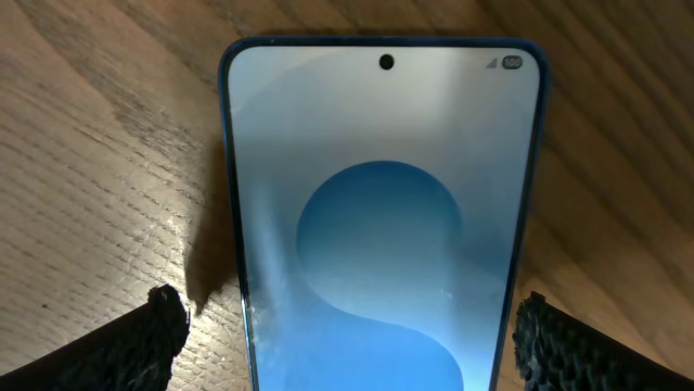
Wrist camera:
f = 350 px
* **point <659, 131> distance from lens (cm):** 9.7
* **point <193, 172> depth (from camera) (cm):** 9.4
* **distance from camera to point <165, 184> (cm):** 9.4
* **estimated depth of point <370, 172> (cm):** 8.7
